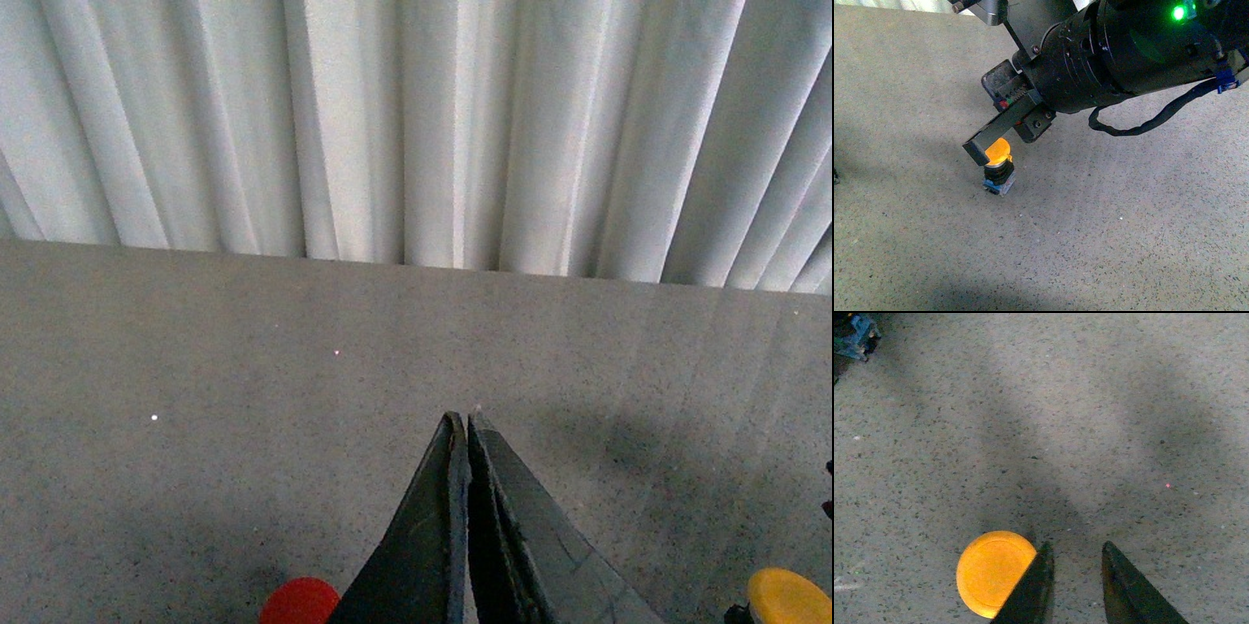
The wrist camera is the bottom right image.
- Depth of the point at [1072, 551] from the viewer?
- 8.3 inches.
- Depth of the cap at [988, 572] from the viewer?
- 5.8 inches.
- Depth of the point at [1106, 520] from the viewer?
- 8.6 inches.
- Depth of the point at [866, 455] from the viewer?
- 9.8 inches.
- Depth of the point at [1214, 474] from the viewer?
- 9.1 inches.
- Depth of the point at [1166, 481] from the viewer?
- 9.0 inches.
